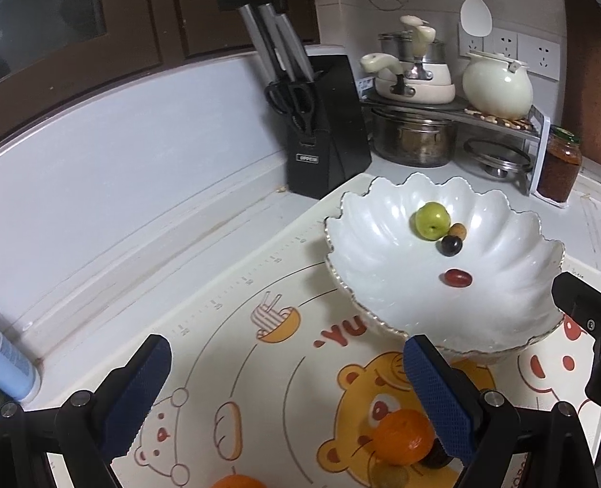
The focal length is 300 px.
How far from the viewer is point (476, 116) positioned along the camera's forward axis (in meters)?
0.455

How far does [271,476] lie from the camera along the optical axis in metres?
0.177

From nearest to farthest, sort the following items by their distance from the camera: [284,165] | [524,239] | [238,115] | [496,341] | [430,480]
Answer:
[430,480] < [496,341] < [524,239] < [238,115] < [284,165]

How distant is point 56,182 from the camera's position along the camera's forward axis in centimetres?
25.1

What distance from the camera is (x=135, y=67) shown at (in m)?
0.325

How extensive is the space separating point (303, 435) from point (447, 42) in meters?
0.805

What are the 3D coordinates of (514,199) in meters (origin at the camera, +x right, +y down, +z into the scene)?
(0.417, -0.090, 0.460)

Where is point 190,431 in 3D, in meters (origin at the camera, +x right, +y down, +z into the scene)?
(-0.095, 0.165, 0.208)

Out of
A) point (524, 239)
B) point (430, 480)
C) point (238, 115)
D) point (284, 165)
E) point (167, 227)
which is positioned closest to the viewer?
point (430, 480)

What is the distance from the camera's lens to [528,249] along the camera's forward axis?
292 millimetres

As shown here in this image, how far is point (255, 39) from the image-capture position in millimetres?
338

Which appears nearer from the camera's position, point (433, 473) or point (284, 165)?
point (433, 473)

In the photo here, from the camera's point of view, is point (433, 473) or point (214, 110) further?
point (214, 110)

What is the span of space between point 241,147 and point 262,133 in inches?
2.04

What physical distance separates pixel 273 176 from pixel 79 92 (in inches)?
13.98

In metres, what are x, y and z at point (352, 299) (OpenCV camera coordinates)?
(0.043, 0.046, 0.237)

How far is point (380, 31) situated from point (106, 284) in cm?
75.6

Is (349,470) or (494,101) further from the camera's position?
(494,101)

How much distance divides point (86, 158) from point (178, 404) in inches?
11.54

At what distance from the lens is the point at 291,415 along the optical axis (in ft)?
0.720

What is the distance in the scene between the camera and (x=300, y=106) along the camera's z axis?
15.68 inches

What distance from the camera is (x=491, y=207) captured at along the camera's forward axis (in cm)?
34.6

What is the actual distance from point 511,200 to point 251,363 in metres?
0.530
